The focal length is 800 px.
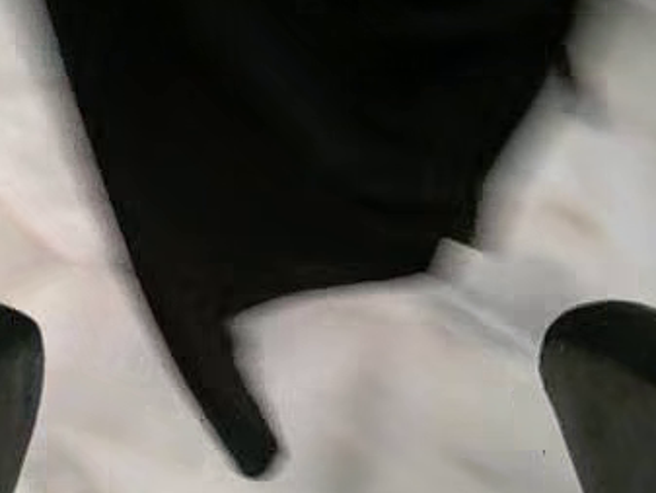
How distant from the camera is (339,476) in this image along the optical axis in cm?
82.1

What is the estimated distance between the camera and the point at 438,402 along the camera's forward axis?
0.880 m

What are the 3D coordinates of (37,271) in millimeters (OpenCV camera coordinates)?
(-335, 30, 891)

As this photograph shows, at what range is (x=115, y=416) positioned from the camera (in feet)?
2.680

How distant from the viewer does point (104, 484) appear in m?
0.777

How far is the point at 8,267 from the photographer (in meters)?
0.889

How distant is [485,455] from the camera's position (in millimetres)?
856

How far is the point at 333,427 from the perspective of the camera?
84.7cm

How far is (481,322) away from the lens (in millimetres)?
943

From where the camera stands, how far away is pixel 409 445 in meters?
0.849
